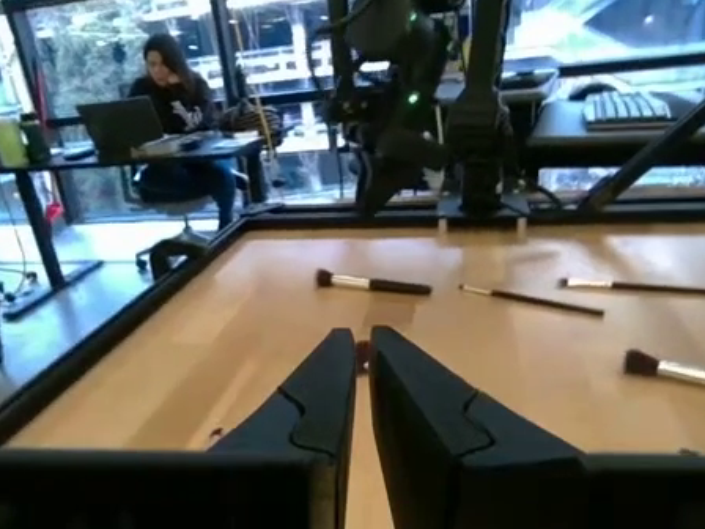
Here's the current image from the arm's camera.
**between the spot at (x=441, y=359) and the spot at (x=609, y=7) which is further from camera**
Looks like the spot at (x=609, y=7).

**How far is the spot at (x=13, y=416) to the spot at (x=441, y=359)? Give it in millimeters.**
The distance is about 351 mm.

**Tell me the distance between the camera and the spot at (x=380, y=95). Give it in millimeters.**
Around 520 mm.

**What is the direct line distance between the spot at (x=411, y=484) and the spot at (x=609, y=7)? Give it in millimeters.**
The distance is about 3459 mm.

